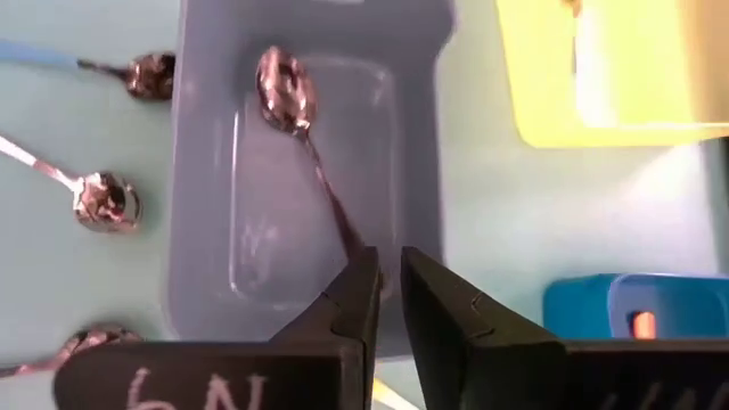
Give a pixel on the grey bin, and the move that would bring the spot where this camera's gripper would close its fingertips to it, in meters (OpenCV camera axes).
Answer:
(205, 171), offset (-0.095, -0.035, 0.090)

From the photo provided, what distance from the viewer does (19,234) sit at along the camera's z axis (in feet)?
0.70

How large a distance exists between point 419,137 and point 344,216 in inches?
2.88

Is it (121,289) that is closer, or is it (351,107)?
(121,289)

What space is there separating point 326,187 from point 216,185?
71mm

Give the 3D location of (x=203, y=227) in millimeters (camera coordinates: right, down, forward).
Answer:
(-85, 14, 196)

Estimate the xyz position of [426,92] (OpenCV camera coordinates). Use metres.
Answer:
(0.041, -0.070, 0.238)

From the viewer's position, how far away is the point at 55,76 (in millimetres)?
232

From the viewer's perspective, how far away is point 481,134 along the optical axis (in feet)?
0.94

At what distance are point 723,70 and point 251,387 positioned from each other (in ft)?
1.47

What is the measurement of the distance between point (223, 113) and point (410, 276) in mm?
180

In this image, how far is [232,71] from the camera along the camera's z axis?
0.23 metres

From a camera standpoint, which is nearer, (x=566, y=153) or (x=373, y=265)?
(x=373, y=265)

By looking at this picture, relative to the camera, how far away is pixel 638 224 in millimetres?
304

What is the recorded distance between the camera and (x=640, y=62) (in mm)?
332

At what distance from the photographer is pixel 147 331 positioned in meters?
0.22

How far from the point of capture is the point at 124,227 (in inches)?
8.40

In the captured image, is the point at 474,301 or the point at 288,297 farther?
the point at 288,297
